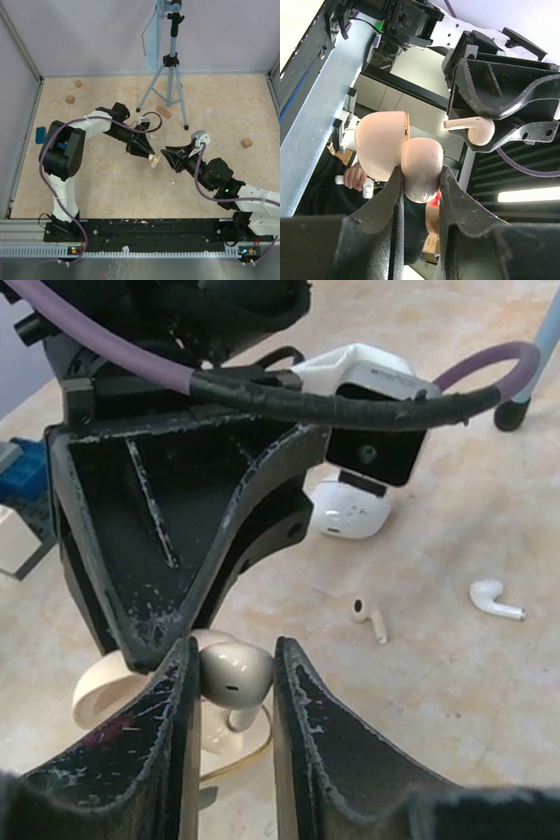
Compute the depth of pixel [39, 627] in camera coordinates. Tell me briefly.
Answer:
About 451 millimeters from the camera.
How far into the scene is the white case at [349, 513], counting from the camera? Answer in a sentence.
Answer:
The depth is 407 millimeters.
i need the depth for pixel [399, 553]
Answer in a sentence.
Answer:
I'd say 403 millimeters.
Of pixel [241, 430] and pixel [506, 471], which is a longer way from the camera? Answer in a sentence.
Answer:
It's pixel [506, 471].
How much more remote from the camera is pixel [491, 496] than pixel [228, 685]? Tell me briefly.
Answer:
Looks like 272 millimeters.
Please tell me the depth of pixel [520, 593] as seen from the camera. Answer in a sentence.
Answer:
I'd estimate 360 millimeters.
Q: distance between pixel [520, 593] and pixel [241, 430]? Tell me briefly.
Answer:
Just about 207 millimeters.
